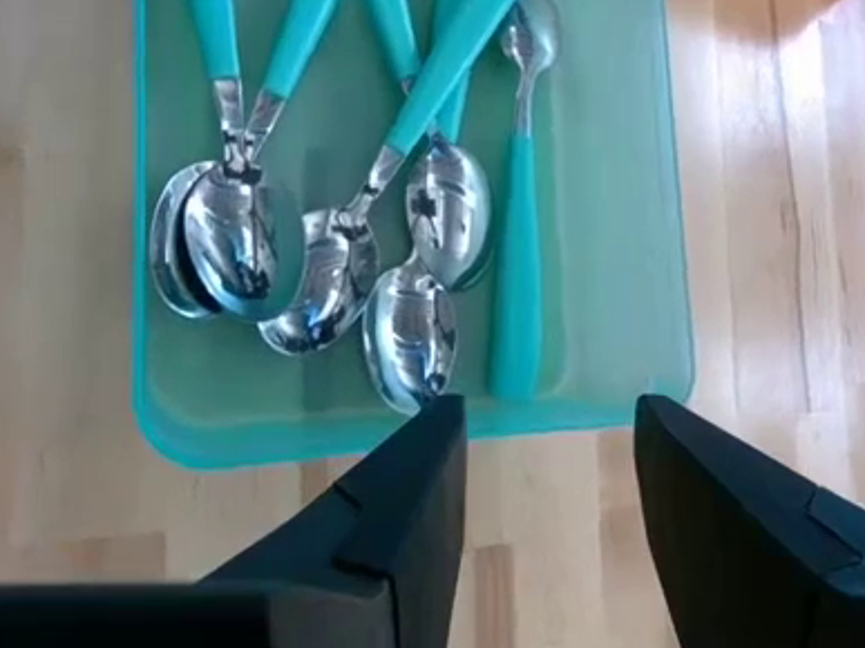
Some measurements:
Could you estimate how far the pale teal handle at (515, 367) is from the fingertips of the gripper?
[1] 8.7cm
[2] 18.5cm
2
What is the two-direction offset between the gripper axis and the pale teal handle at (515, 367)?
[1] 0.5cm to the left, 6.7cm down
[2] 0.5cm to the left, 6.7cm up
1
